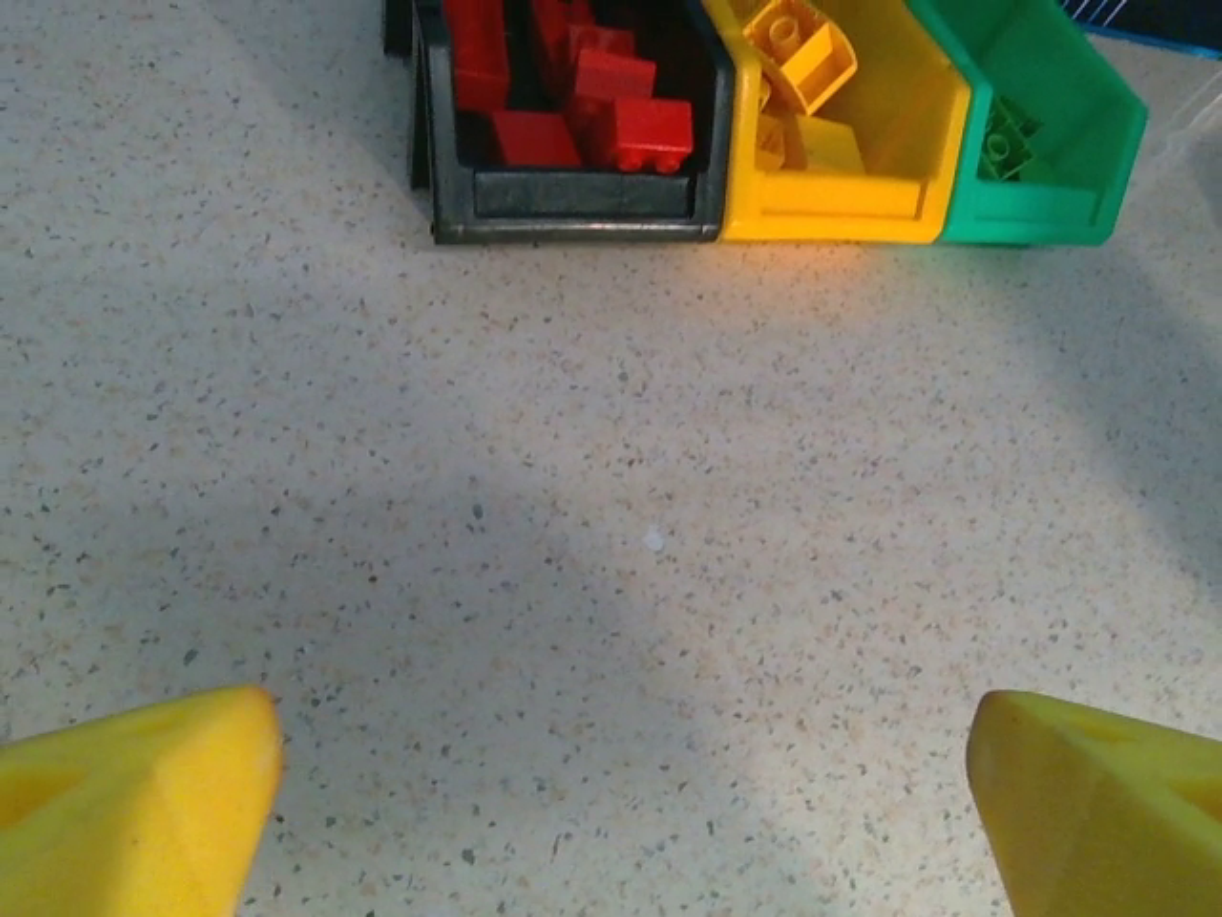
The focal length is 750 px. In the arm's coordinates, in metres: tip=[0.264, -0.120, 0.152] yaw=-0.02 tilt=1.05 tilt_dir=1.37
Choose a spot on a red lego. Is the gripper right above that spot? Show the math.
Red lego: at (531, 138)
Going straight down, the gripper lands at: (473, 829)
Offset right in the image: about -0.008 m, ignoring height (the point only appears right of the landing spot because of the viewpoint)
Offset up in the image: about 0.251 m
Image right, in the arm's axes = (cos(yaw), sin(yaw)) = (cos(-0.02), sin(-0.02)) = (1.000, -0.020)
Image up, in the arm's axes = (-sin(yaw), cos(yaw)) = (0.020, 1.000)
Move = offset right * image right + offset up * image up = -0.008 * (1.000, -0.020) + 0.251 * (0.020, 1.000) = (-0.003, 0.251) m
Goal = tip + move = (0.264, -0.120) + (-0.003, 0.251) = (0.261, 0.131) m
Length of the move = sqrt((-0.003)^2 + 0.251^2) = 0.251 m
Lined up (within 0.02 m)? 0.251 >= 0.02, so no
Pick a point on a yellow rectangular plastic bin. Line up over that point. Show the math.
Yellow rectangular plastic bin: at (905, 96)
Going straight down, the gripper lands at: (473, 829)
Offset right in the image: about 0.164 m
Offset up in the image: about 0.315 m
Image right, in the arm's axes = (cos(yaw), sin(yaw)) = (cos(-0.02), sin(-0.02)) = (1.000, -0.020)
Image up, in the arm's axes = (-sin(yaw), cos(yaw)) = (0.020, 1.000)
Move = offset right * image right + offset up * image up = 0.164 * (1.000, -0.020) + 0.315 * (0.020, 1.000) = (0.170, 0.312) m
Goal = tip + move = (0.264, -0.120) + (0.170, 0.312) = (0.434, 0.192) m
Length of the move = sqrt(0.170^2 + 0.312^2) = 0.355 m
Lined up before moving (within 0.02 m)? 0.355 >= 0.02, so no
